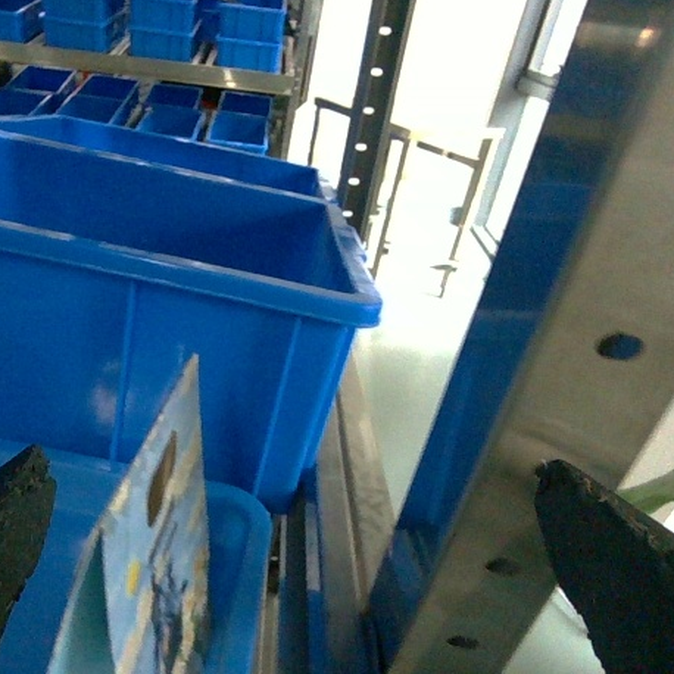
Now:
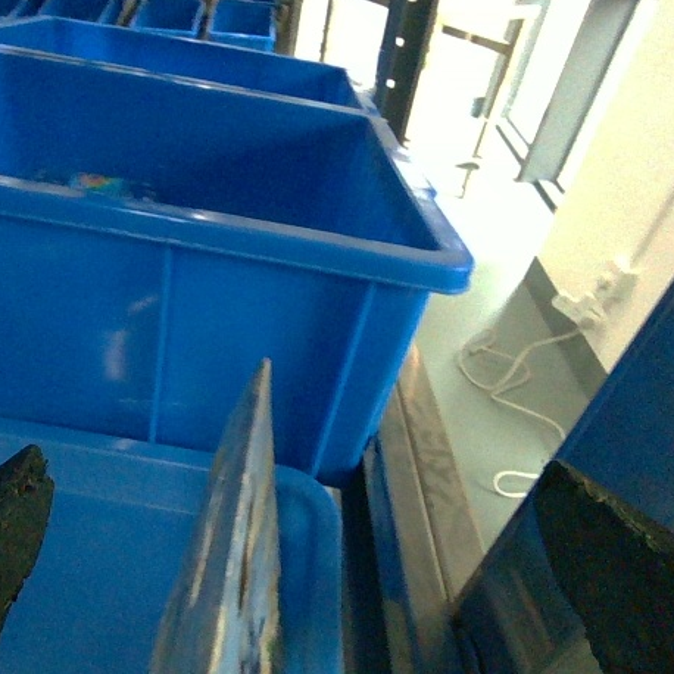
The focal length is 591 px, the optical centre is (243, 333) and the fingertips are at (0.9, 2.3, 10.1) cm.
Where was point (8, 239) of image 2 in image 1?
[1, 271]
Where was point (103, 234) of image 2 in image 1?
[80, 270]
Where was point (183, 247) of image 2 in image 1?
[144, 282]
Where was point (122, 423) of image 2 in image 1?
[88, 443]
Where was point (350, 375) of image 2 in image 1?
[284, 401]
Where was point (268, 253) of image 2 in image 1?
[214, 289]
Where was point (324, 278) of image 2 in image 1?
[262, 314]
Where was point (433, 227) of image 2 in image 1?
[353, 278]
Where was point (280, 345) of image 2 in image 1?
[228, 375]
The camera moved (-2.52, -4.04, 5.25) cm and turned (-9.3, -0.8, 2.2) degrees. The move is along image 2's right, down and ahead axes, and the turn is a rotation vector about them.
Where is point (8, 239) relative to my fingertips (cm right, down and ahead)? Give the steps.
Match in image 1: (1, 271)
Lens distortion: small
Without the rotation = (1, 271) rotated by (9.3, 0.8, -2.2) degrees = (-1, 182)
Parallax in y = 182 - 239 = -57 px
Pixels from centre = 182 - 333 = -151 px
Depth = (focal length * move down - pixels from centre * move ahead) / parallax = (591 * (-4.04) - (-151) * 5.25) / (-57) = (-2387.64 - (-792.75)) / (-57) = -1594.89 / (-57) = 28.0 cm
Right of the camera = (x - centre x) * depth / focal length = (8 - 243) * 28.0 / 591 = -11.1 cm
Down from the camera = (y - centre y) * depth / focal length = (239 - 333) * 28.0 / 591 = -4.5 cm
From the fingertips = (right, down, depth) - fingertips = (-11.1, -4.5, 28.0) - (0.9, 2.3, 10.1) = (-12.0, -6.8, 17.9) cm
Would closing now pinch that exact spot? no
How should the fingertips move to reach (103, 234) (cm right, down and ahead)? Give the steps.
Match in image 1: (80, 270)
Lens distortion: small
Without the rotation = (80, 270) rotated by (9.3, 0.8, -2.2) degrees = (80, 177)
Parallax in y = 177 - 234 = -57 px
Pixels from centre = 177 - 333 = -156 px
Depth = (focal length * move down - pixels from centre * move ahead) / parallax = (591 * (-4.04) - (-156) * 5.25) / (-57) = (-2387.64 - (-819)) / (-57) = -1568.64 / (-57) = 27.5 cm
Right of the camera = (x - centre x) * depth / focal length = (103 - 243) * 27.5 / 591 = -6.5 cm
Down from the camera = (y - centre y) * depth / focal length = (234 - 333) * 27.5 / 591 = -4.6 cm
From the fingertips = (right, down, depth) - fingertips = (-6.5, -4.6, 27.5) - (0.9, 2.3, 10.1) = (-7.4, -6.9, 17.4) cm
Would closing now pinch that exact spot? no
